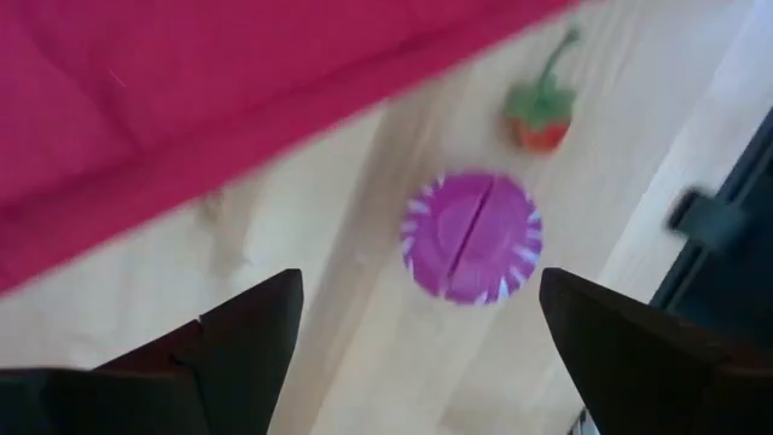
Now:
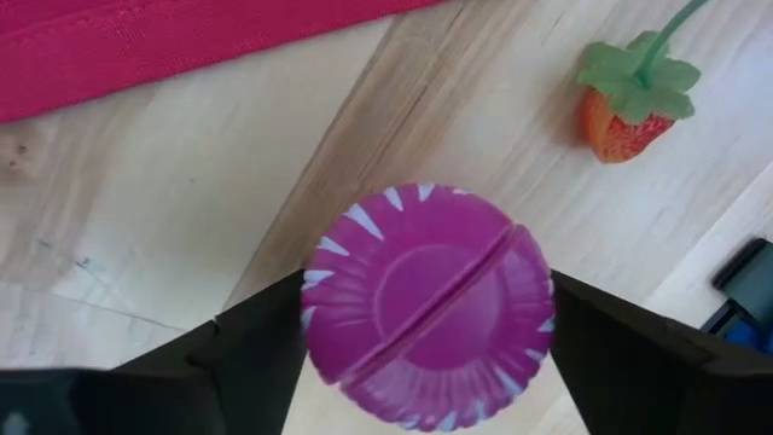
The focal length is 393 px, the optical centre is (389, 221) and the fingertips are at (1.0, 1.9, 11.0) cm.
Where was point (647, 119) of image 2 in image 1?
[547, 126]
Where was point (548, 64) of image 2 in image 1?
[488, 104]
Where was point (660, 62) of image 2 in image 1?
[550, 92]
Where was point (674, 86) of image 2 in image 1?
[559, 105]
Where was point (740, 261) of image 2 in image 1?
[684, 207]
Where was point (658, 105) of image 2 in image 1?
[550, 118]
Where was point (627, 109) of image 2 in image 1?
[531, 123]
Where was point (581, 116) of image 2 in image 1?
[518, 130]
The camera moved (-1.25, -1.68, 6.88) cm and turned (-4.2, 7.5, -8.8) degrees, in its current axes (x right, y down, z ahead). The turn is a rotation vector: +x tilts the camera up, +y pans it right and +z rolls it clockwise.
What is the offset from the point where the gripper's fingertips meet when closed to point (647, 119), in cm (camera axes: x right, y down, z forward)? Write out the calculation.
Match in image 1: (547, 126)
Lens distortion: small
Corrected for the turn = (547, 126) rotated by (4.2, -7.5, 8.8) degrees = (507, 121)
Parallax in x = 507 − 647 = -140 px
Pixels from centre = 507 − 389 = 118 px
Depth = (focal length × move right − pixels from centre × move ahead) ÷ parallax = (393 × (-1.25) − 118 × 6.88) ÷ (-140) = (-491.25 − 811.84) ÷ (-140) = -1303.09 ÷ (-140) = 9.3 cm
Right of the camera = (x − centre x) × depth ÷ focal length = (647 − 389) × 9.3 ÷ 393 = 6.1 cm
Down from the camera = (y − centre y) × depth ÷ focal length = (119 − 221) × 9.3 ÷ 393 = -2.4 cm
Offset = (right, down, depth) − fingertips = (6.1, -2.4, 9.3) − (1.0, 1.9, 11.0) = (5.1, -4.3, -1.7) cm
Between the fingers? no
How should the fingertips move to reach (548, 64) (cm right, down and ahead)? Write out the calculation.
Match in image 1: (488, 104)
Lens distortion: small
Corrected for the turn = (488, 104) rotated by (4.2, -7.5, 8.8) degrees = (455, 88)
Parallax in x = 455 − 548 = -93 px
Pixels from centre = 455 − 389 = 66 px
Depth = (focal length × move right − pixels from centre × move ahead) ÷ parallax = (393 × (-1.25) − 66 × 6.88) ÷ (-93) = (-491.25 − 454.08) ÷ (-93) = -945.33 ÷ (-93) = 10.2 cm
Right of the camera = (x − centre x) × depth ÷ focal length = (548 − 389) × 10.2 ÷ 393 = 4.1 cm
Down from the camera = (y − centre y) × depth ÷ focal length = (64 − 221) × 10.2 ÷ 393 = -4.1 cm
Offset = (right, down, depth) − fingertips = (4.1, -4.1, 10.2) − (1.0, 1.9, 11.0) = (3.1, -6.0, -0.8) cm
Between the fingers? no
